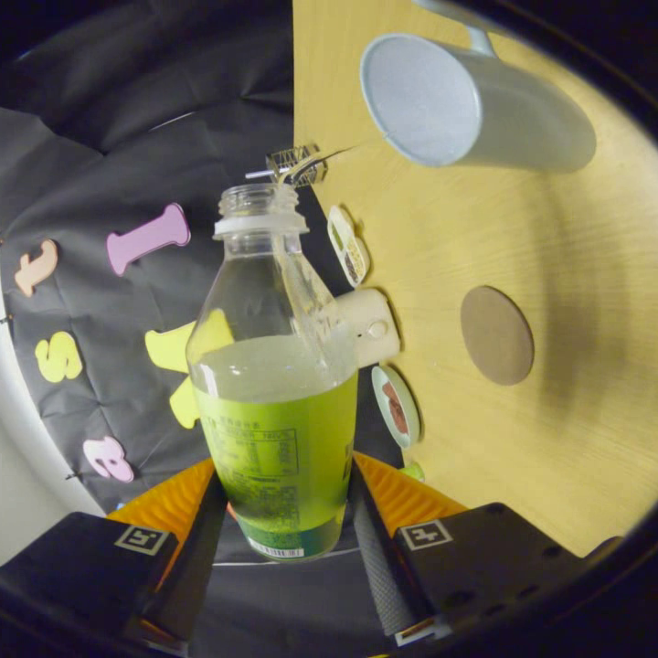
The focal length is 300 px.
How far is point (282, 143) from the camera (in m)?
0.653
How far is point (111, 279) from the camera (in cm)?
76.1
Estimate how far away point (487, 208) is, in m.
0.178
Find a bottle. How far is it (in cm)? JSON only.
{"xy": [269, 348], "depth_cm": 8.7}
